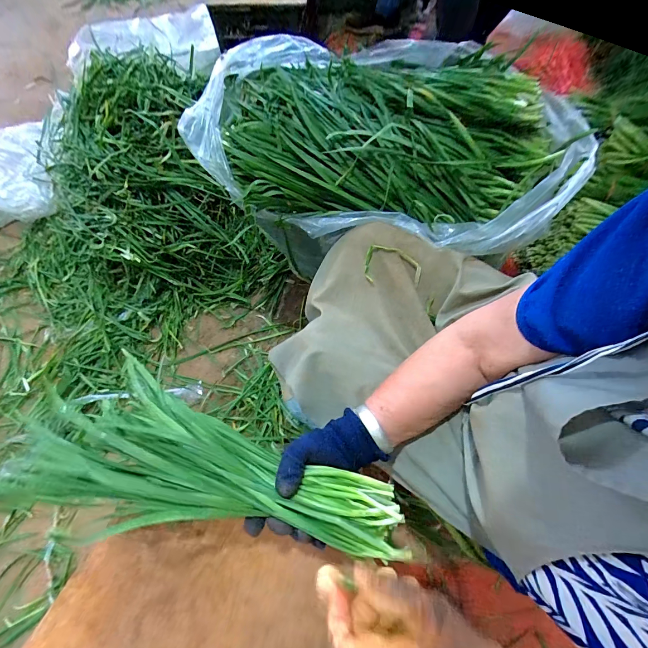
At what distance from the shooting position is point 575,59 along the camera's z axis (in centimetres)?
112.6

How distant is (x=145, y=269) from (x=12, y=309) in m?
0.474

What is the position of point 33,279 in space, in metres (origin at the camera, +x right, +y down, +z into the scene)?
(-0.890, -0.138, 0.961)

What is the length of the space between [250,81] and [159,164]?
14.64 inches

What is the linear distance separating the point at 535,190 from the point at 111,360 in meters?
1.012

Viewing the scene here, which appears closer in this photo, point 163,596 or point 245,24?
point 163,596

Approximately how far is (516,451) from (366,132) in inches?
18.62

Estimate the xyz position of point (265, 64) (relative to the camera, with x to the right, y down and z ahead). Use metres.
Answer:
(-0.100, -0.448, 0.541)

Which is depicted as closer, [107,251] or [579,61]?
[107,251]

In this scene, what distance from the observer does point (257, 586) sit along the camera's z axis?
0.381 m

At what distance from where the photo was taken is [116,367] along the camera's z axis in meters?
0.849

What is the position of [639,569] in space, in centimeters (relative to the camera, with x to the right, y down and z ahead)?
(18.5, 14.3, 18.3)

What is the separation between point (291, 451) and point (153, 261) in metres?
0.722

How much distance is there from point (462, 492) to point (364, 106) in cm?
56.4

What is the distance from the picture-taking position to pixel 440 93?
0.489 meters

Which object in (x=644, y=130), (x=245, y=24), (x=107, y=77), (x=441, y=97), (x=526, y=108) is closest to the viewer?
(x=526, y=108)

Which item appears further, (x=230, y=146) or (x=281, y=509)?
(x=230, y=146)

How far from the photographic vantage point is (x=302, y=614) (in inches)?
14.22

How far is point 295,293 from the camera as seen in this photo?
912 millimetres

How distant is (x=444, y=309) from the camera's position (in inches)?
16.88

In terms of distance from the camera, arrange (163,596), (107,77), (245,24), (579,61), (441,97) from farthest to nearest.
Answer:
1. (579,61)
2. (245,24)
3. (107,77)
4. (441,97)
5. (163,596)

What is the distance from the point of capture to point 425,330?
412 mm

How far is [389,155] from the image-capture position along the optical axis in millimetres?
470
